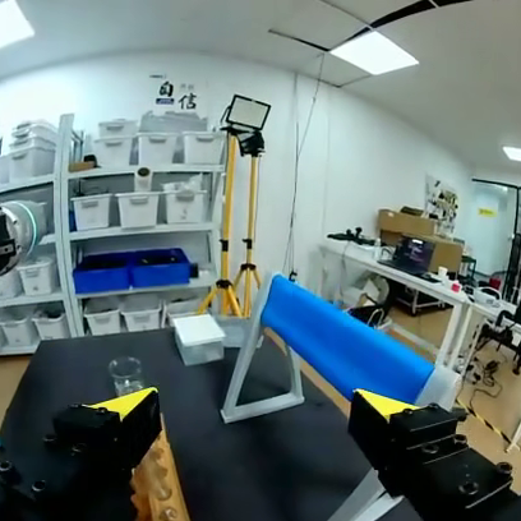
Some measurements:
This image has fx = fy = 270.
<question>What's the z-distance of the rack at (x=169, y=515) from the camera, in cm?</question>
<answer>20.1 centimetres</answer>
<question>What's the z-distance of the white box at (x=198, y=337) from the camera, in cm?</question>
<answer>60.9 centimetres</answer>
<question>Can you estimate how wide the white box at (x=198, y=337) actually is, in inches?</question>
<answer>4.5 inches</answer>
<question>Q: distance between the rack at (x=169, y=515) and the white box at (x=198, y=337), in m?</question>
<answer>0.431 metres</answer>
